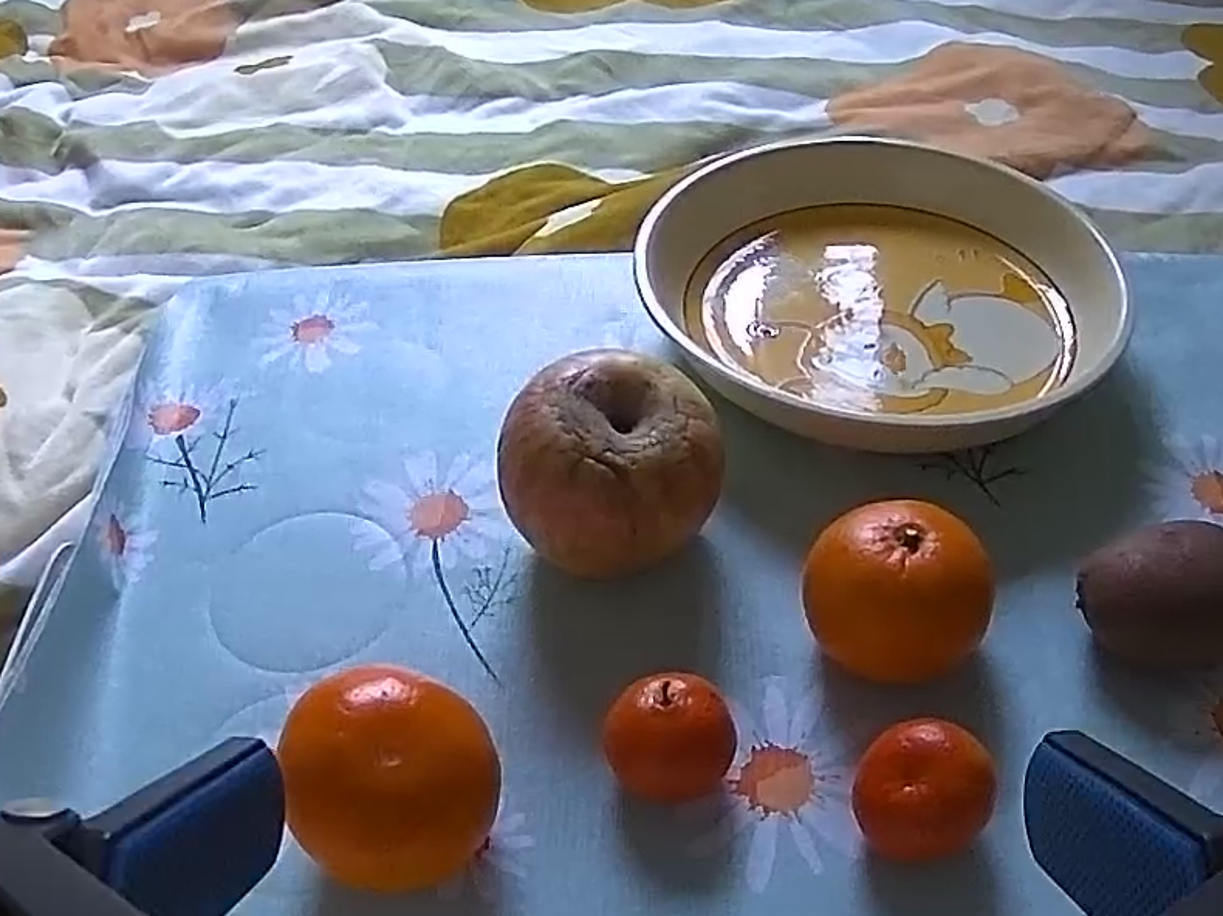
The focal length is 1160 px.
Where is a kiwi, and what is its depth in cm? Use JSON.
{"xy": [1174, 596], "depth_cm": 32.9}
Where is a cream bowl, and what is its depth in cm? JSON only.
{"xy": [787, 177], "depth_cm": 51.3}
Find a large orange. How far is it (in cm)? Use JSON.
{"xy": [390, 769], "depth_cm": 27.8}
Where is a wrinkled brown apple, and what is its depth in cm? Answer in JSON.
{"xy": [606, 449], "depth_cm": 34.1}
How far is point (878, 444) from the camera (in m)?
0.398
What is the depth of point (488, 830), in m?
0.298
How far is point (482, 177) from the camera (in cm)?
92.5
